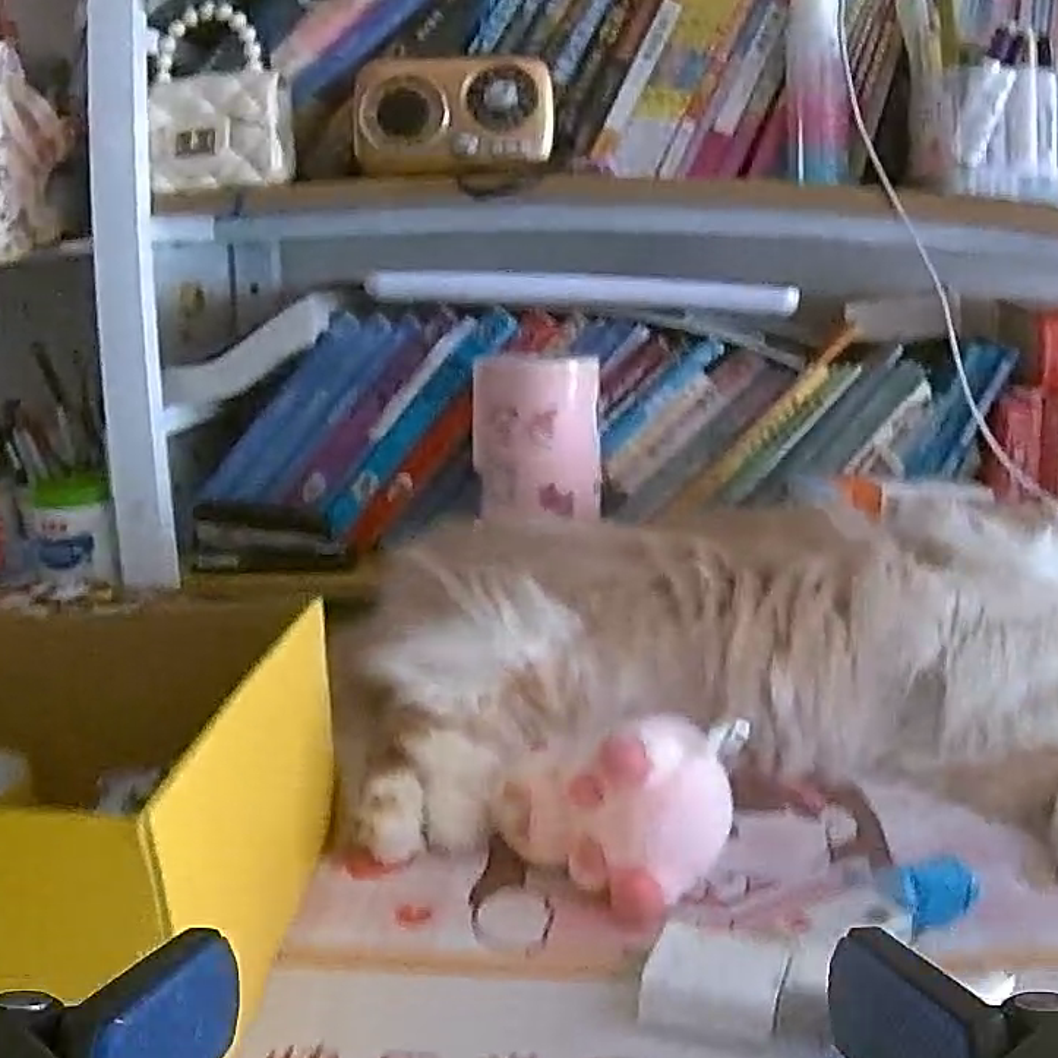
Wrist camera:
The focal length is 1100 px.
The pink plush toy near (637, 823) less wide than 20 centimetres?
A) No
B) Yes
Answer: B
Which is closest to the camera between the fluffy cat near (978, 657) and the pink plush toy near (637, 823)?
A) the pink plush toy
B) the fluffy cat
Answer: A
